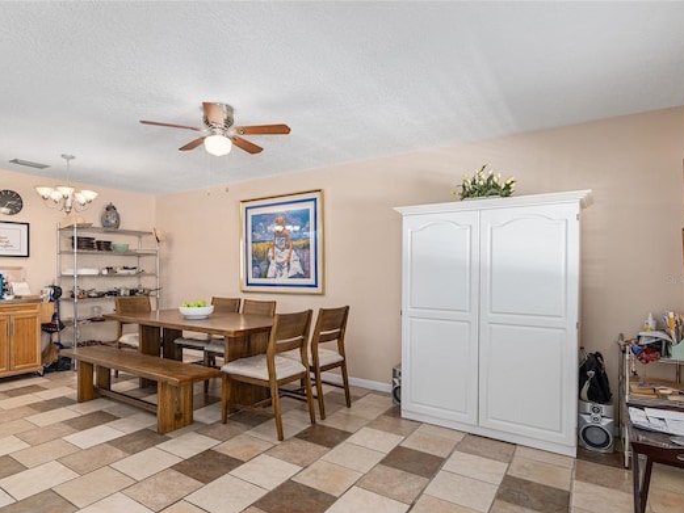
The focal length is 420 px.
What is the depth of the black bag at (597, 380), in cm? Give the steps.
Edges: (596, 351), (598, 403)
Physical size ≈ 36.8 cm
Apparent size = √((598 - 596)² + (403 - 351)²) = 52 px
Depth = focal length · physical size / apparent size = 420 · 36.8 / 52 = 297.2 cm
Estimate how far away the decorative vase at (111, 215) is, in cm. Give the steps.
Edges: (110, 202), (110, 229)
Physical size ≈ 38.0 cm
Apparent size = 229 - 202 = 27 px
Depth = focal length · physical size / apparent size = 420 · 38.0 / 27 = 591.1 cm
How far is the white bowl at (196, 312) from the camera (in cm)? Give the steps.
Edges: (179, 313), (213, 311)
Physical size ≈ 32.0 cm
Apparent size = √((213 - 179)² + (313 - 311)²) = 34 px
Depth = focal length · physical size / apparent size = 420 · 32.0 / 34 = 395.3 cm
